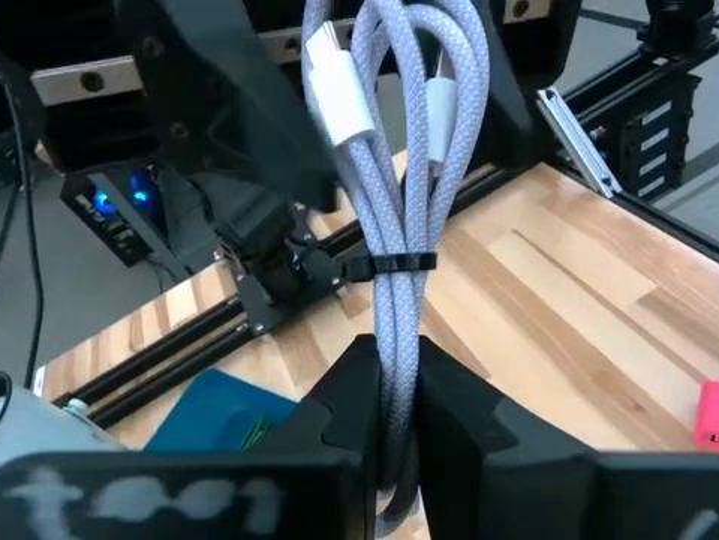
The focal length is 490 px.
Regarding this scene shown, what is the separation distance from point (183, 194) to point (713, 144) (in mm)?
2315

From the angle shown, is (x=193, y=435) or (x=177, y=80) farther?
(x=193, y=435)

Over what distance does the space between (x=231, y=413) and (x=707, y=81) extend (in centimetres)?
226.9

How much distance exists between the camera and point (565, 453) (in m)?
0.058

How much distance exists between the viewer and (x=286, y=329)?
23.41 inches

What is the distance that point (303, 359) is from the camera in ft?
1.813

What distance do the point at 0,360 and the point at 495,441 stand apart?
2851 mm

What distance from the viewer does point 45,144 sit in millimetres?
145

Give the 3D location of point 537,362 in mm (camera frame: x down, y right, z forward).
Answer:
(85, 165, 450)

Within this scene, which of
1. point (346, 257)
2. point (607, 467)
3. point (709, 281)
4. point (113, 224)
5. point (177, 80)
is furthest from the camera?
point (113, 224)

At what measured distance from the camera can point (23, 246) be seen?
3.097 meters

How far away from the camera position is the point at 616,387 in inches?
16.12

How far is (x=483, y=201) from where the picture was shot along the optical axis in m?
0.624

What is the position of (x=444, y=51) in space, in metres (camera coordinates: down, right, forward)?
(-0.040, 0.016, 0.090)

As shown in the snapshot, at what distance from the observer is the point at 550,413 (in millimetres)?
415

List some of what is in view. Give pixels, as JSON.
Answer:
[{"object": "bundled grey cable", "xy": [393, 179]}]

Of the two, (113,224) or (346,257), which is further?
(113,224)

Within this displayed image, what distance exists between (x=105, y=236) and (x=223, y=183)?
209.8cm
